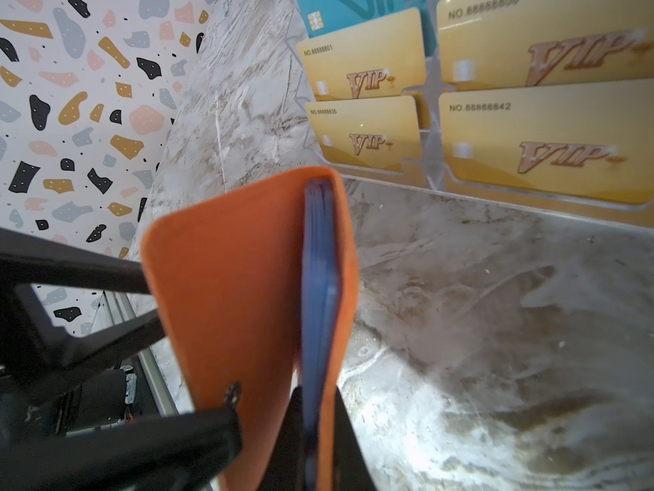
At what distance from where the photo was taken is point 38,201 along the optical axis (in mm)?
480

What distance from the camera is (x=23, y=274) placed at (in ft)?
0.273

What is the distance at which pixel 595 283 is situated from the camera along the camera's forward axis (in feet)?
0.398

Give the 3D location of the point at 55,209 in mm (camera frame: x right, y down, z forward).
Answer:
(-513, -64, 498)

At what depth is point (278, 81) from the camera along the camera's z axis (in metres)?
0.314

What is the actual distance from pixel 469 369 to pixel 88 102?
27.04 inches

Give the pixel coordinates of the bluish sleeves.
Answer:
[318,272]

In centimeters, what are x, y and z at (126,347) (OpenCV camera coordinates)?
(-8.0, 3.8, 10.6)

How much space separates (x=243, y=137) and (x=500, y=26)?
11.43 inches

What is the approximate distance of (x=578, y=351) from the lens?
12.0 centimetres

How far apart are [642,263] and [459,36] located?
0.373 ft

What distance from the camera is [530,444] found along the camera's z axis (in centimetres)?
12.3

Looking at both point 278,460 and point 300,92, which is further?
point 300,92

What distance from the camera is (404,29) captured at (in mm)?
130

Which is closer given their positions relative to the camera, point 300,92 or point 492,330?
point 492,330

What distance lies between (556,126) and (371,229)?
10.9 cm

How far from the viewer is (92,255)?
3.76 inches

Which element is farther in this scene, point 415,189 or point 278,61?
point 278,61
